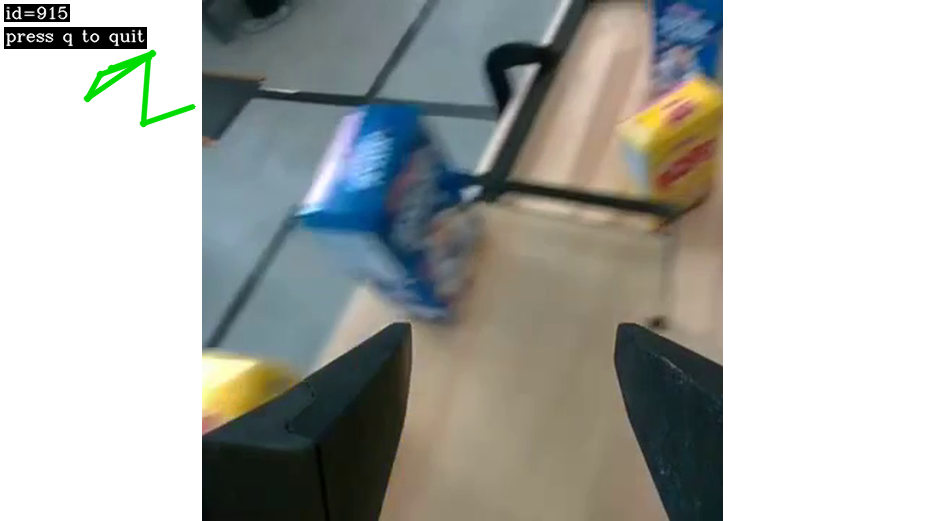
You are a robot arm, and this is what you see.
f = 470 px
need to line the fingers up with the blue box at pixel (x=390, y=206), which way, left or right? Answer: Left.
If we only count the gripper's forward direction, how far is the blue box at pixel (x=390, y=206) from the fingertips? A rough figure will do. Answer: Around 12 cm to go.
